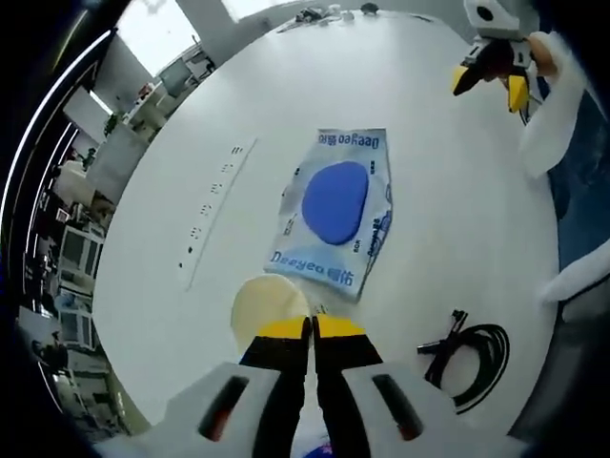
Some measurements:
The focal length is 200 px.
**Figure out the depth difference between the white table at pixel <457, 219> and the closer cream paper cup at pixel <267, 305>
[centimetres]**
~6.3 cm.

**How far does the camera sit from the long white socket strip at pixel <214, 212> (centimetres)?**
~29.9 cm.

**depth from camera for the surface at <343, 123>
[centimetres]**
~29.7 cm.

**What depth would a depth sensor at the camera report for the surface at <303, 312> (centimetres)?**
~12.5 cm.

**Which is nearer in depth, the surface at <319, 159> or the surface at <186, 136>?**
The surface at <319, 159>.

